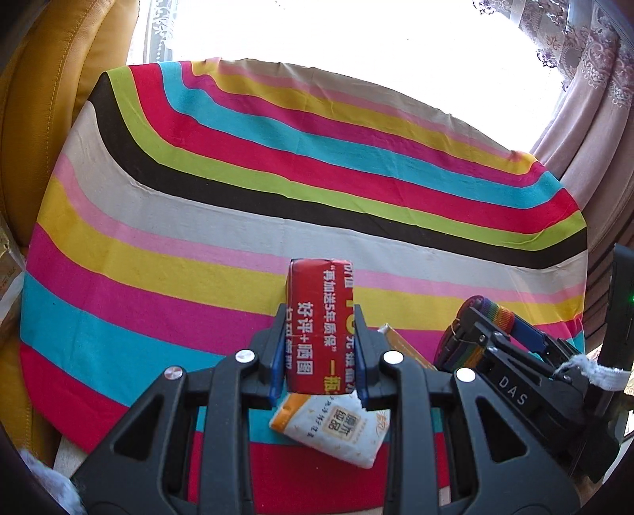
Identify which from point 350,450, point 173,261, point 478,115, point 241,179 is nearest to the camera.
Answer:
point 350,450

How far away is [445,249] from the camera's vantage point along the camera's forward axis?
0.326 metres

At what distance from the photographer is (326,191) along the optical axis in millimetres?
349

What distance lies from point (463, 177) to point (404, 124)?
169mm

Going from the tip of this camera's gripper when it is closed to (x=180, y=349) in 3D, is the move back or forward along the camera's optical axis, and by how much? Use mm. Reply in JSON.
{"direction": "forward", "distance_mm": 25}

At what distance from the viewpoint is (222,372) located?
0.066 metres

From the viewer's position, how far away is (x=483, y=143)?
1.519 feet

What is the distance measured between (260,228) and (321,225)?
74 millimetres

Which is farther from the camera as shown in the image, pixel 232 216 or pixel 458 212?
pixel 458 212

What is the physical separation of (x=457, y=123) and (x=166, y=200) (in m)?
0.595

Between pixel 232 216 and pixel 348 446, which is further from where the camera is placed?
pixel 232 216

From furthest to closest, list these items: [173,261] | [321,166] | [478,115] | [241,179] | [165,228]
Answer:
1. [478,115]
2. [321,166]
3. [241,179]
4. [165,228]
5. [173,261]

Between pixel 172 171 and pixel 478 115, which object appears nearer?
pixel 172 171

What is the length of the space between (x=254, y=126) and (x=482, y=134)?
1.744 feet

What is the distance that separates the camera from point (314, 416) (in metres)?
0.124

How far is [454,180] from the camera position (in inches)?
17.27

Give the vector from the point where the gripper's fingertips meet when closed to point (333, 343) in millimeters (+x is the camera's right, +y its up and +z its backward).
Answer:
(5, -2, 42)

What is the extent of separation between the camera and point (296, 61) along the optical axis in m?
0.395

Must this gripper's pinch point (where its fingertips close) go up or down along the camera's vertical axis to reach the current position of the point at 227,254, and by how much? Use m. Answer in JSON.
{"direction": "up", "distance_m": 0.029}

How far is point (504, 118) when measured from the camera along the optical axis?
440 mm

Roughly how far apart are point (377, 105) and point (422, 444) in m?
0.516

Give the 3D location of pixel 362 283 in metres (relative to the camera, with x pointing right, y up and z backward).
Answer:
(0.043, -0.036, -0.246)

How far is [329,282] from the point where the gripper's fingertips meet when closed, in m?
0.038

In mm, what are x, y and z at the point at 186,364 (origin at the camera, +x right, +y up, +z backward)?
(-101, -88, -149)

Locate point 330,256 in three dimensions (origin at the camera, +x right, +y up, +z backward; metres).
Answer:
(0.011, -0.008, -0.262)

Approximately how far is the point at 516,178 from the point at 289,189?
22.10 inches

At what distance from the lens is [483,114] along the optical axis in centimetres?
45.0
